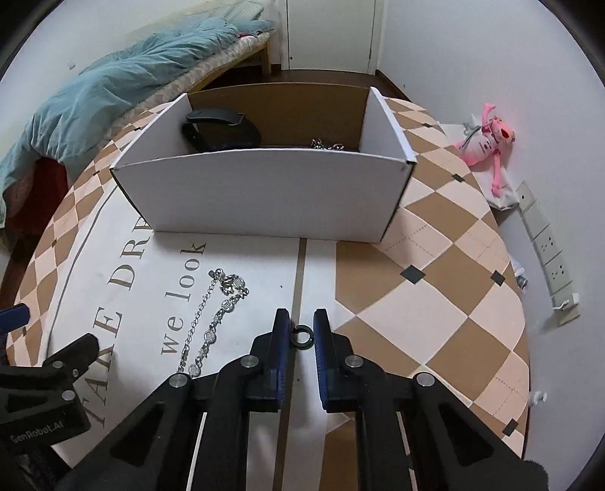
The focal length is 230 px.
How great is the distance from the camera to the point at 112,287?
13.9 cm

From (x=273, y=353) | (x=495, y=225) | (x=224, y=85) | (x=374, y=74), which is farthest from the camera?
(x=374, y=74)

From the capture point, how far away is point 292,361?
119 millimetres

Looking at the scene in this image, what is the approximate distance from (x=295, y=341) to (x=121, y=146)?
38.8cm

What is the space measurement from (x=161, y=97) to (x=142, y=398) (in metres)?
0.70

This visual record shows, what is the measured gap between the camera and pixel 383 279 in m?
0.14

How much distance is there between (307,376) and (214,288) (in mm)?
78

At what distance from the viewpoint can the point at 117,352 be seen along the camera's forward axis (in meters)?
0.11

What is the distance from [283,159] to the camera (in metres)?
0.10

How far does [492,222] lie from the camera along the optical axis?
17.0cm

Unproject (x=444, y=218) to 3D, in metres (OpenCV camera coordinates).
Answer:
(0.122, -0.033, 0.171)

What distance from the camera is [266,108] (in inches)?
7.21

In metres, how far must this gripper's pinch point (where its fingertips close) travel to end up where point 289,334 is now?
0.02

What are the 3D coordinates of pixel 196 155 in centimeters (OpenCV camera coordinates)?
(-5.2, -5.1, 10.0)

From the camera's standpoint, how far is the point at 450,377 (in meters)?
0.11

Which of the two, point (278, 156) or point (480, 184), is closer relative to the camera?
point (278, 156)

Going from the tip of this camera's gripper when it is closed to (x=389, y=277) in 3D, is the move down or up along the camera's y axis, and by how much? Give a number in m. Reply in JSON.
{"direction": "up", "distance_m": 0.023}

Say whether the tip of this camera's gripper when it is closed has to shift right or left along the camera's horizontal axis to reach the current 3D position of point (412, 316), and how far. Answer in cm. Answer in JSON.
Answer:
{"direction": "right", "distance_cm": 6.8}

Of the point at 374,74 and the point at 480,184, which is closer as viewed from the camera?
the point at 480,184

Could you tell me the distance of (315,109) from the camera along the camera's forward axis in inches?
7.16

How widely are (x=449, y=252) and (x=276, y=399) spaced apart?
0.16 m

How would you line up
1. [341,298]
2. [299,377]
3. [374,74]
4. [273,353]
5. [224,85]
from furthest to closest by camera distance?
[374,74] > [224,85] > [341,298] > [299,377] > [273,353]

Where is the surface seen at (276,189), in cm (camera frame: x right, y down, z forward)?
(-1.3, -3.6, 12.1)

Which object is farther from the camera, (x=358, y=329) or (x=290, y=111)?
(x=290, y=111)

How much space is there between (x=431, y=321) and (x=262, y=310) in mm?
106

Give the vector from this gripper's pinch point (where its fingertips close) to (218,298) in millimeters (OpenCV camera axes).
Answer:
(-53, -11, 8)

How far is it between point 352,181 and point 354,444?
5.52 inches
